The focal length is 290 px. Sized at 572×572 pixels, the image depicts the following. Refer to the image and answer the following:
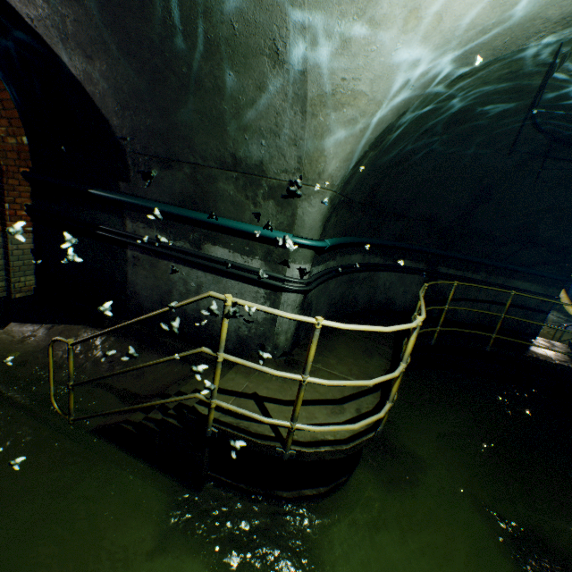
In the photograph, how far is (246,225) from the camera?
3436 mm

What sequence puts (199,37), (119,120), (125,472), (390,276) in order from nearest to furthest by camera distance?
(199,37)
(125,472)
(119,120)
(390,276)

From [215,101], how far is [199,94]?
192mm

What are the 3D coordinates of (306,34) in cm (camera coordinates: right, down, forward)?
(16, -199, 227)

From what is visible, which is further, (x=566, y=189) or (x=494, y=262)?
(x=494, y=262)

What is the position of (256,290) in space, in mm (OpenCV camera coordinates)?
(-378, 52, 3719)

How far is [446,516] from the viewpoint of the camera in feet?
10.7

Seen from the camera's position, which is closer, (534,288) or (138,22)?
(138,22)

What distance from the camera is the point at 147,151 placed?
3.69 metres

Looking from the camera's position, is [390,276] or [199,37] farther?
[390,276]

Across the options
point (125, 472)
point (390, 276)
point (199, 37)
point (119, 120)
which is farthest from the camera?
point (390, 276)

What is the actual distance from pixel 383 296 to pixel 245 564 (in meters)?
5.59

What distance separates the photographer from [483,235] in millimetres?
6695

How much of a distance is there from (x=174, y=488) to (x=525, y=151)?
23.6ft

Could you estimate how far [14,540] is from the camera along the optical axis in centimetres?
232

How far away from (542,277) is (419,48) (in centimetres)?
692

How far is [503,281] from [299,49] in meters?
7.19

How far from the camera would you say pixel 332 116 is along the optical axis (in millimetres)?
2686

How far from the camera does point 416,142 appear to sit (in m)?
4.20

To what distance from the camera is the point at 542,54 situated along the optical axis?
272cm

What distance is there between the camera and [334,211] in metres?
3.70

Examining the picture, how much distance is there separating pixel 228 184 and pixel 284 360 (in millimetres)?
2376

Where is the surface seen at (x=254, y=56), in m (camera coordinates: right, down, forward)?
(-0.28, -2.04, 2.54)
